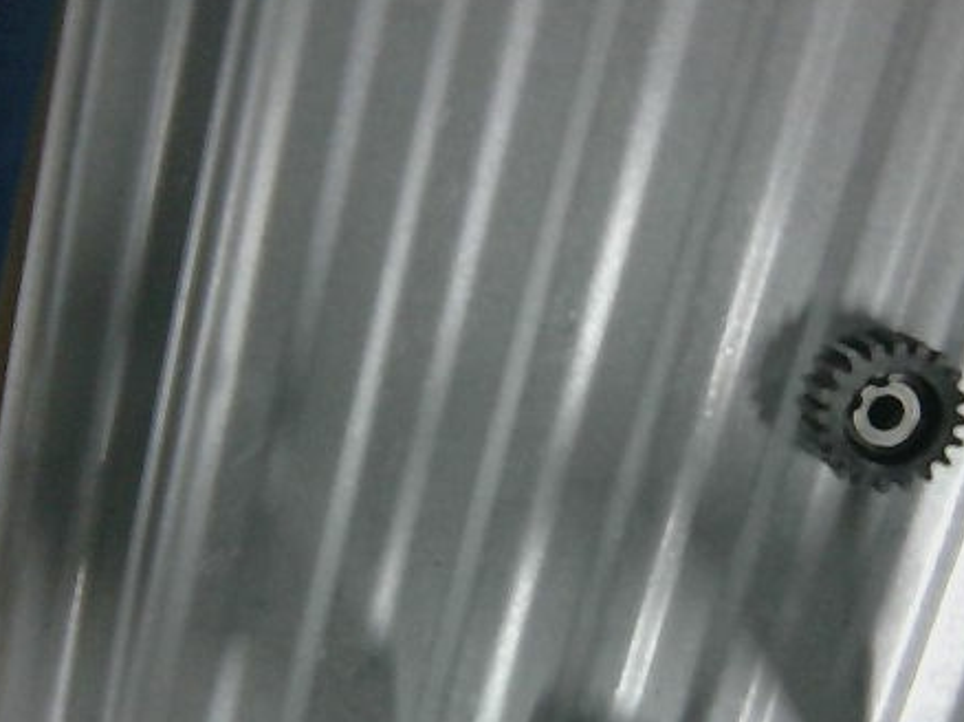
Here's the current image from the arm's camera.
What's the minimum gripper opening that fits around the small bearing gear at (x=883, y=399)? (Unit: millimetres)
I'd put it at 20 mm.
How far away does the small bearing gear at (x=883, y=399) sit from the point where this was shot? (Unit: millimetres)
It's about 142 mm away.
